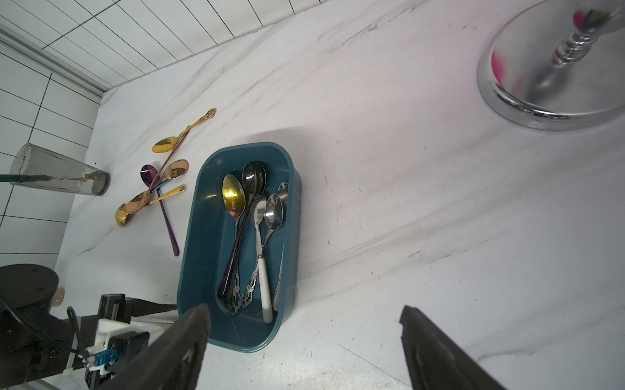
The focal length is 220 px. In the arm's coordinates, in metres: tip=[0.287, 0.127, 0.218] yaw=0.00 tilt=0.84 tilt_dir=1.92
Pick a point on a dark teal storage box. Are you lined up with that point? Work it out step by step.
Dark teal storage box: at (203, 242)
Spot straight below the gripper: (363, 287)
Error right in the image ≈ -0.231 m
Error up in the image ≈ 0.057 m
Image right, in the arm's axes = (cos(yaw), sin(yaw)) = (cos(0.00), sin(0.00)) = (1.000, 0.000)
Image up, in the arm's axes = (-sin(yaw), cos(yaw)) = (0.000, 1.000)
Move = error right × image right + error up × image up = -0.231 × (1.000, 0.000) + 0.057 × (0.000, 1.000) = (-0.231, 0.057) m
New position = tip + move = (0.287, 0.127) + (-0.231, 0.057) = (0.056, 0.184) m
Distance to move = √((-0.231)² + 0.057²) = 0.238 m
Lined up (within 0.02 m)? 0.238 ≥ 0.02, so no
